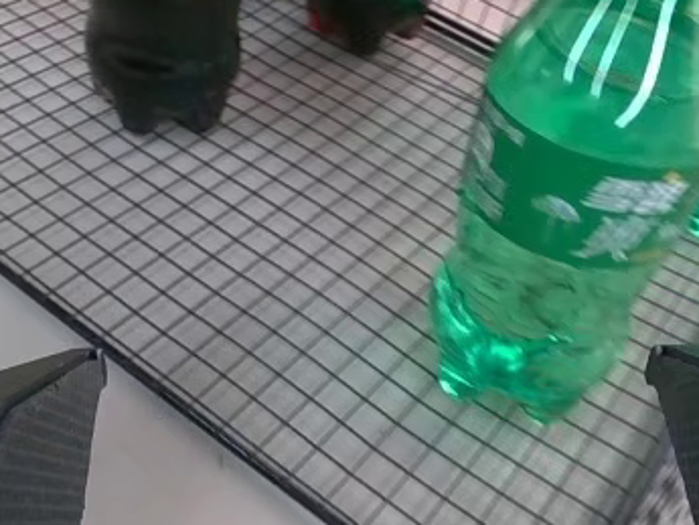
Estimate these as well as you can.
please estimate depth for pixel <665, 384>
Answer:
~9.9 cm
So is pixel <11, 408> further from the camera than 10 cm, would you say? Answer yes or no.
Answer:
No
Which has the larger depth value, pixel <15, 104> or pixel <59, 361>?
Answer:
Pixel <15, 104>
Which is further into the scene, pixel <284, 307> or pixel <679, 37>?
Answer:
Pixel <284, 307>
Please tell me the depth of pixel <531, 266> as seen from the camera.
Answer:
~21.7 cm
